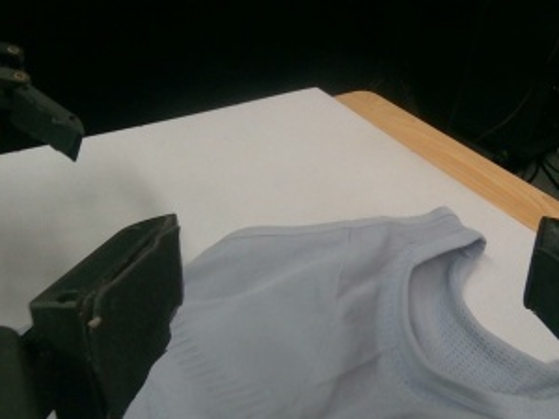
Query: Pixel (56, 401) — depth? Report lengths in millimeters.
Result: 66 millimeters
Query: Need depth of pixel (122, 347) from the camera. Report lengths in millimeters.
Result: 69 millimeters
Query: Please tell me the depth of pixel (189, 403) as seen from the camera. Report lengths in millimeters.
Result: 205 millimeters
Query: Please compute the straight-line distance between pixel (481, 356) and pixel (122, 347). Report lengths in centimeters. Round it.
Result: 24 centimeters
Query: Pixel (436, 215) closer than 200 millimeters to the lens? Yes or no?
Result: no
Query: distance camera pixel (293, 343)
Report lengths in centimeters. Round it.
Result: 23 centimeters
